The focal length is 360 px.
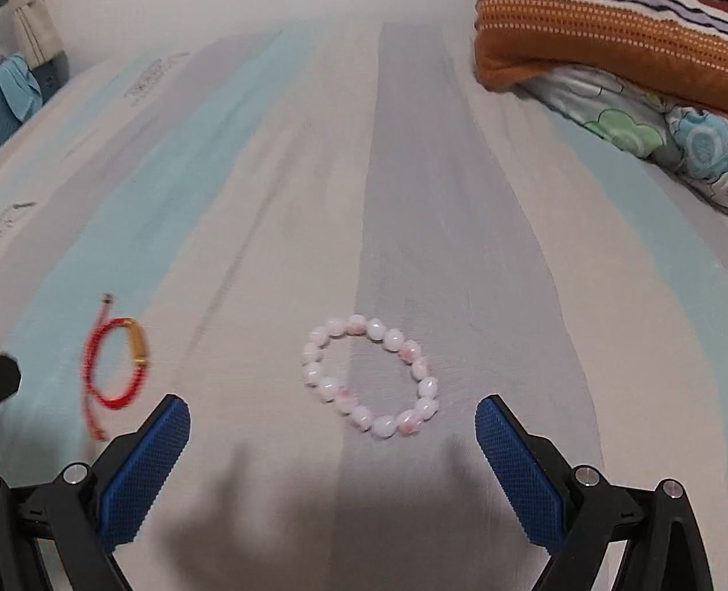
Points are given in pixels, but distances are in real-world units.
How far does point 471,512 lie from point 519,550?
0.03 meters

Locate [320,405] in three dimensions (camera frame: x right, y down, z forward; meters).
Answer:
(-0.022, 0.057, 0.176)

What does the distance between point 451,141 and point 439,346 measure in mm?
287

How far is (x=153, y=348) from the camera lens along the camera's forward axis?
0.20 meters

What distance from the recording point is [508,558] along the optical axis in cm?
12.4

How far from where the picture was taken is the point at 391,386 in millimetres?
184

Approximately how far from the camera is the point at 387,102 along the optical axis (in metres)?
0.46

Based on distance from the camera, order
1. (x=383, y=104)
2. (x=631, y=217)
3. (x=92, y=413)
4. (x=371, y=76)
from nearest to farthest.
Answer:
(x=92, y=413) < (x=631, y=217) < (x=383, y=104) < (x=371, y=76)

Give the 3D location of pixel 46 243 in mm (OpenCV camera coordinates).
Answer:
(-345, -60, 271)

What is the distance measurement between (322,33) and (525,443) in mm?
906

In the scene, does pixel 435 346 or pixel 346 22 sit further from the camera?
pixel 346 22

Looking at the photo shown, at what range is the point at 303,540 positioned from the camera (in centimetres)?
13.1

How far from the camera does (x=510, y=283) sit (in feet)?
0.78

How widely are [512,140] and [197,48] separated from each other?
79.6cm

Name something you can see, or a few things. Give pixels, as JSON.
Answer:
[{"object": "floral quilt", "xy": [633, 41]}, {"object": "pale pink bead bracelet", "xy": [370, 381]}]

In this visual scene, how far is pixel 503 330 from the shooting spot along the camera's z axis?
0.693 ft

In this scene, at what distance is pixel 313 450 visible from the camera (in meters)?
0.16
